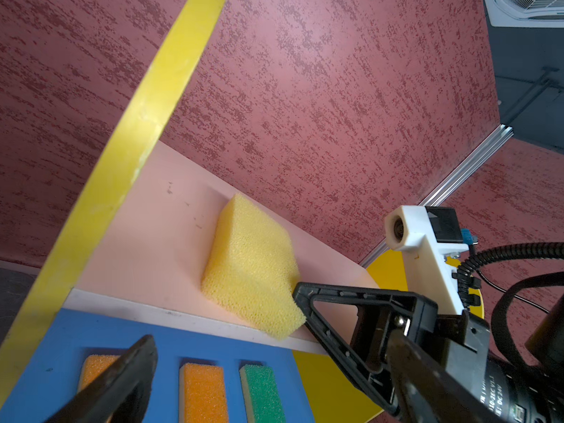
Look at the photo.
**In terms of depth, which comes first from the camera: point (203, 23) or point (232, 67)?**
point (203, 23)

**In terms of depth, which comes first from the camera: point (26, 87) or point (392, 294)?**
point (392, 294)

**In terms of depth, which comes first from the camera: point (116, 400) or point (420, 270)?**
point (116, 400)

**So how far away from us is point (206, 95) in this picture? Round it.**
41 cm

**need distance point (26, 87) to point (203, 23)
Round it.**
42 cm

